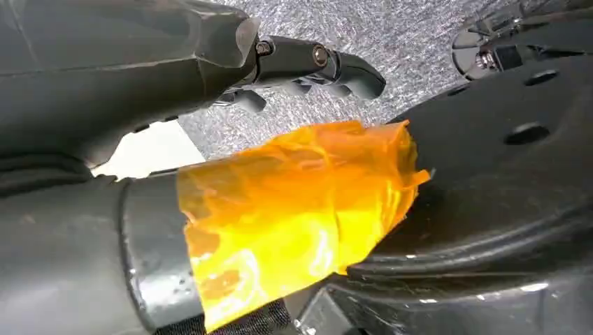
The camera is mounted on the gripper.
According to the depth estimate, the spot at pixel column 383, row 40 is 54 cm from the camera.
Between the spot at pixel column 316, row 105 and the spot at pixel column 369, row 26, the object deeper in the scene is the spot at pixel column 316, row 105.
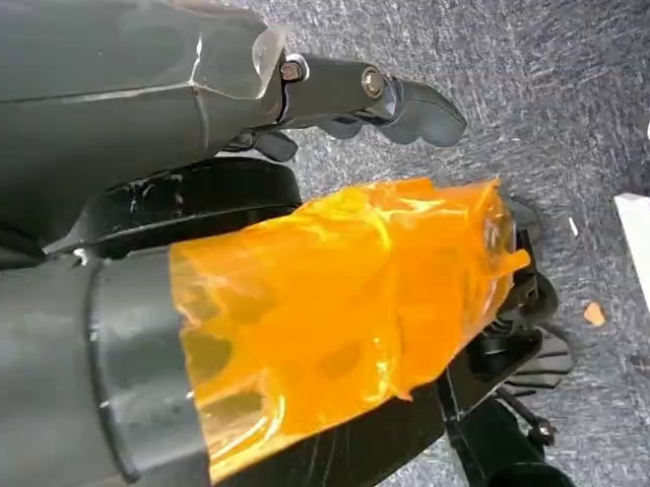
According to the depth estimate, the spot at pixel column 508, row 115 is 54 cm from the camera.
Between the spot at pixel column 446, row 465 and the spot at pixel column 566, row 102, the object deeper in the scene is the spot at pixel column 446, row 465.
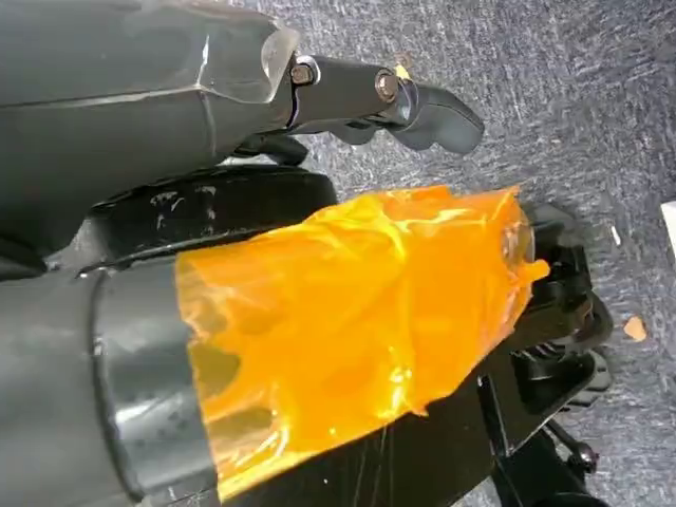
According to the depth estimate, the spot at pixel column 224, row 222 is 12 cm from the camera.
